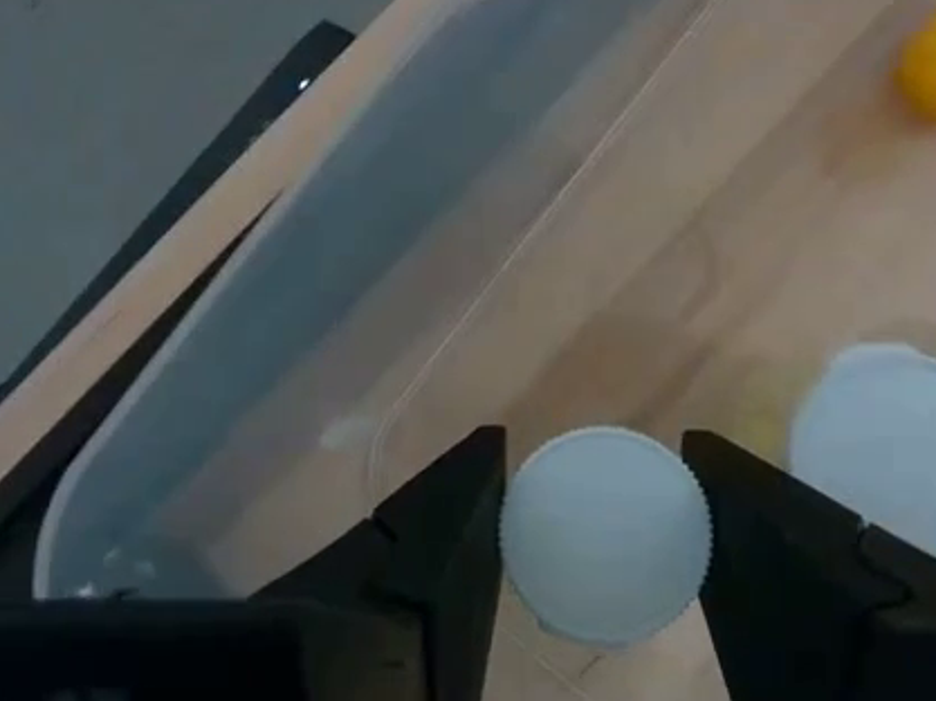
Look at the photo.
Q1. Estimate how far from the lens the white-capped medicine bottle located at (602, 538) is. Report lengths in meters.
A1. Approximately 0.09 meters

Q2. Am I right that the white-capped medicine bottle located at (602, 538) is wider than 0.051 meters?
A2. Nope

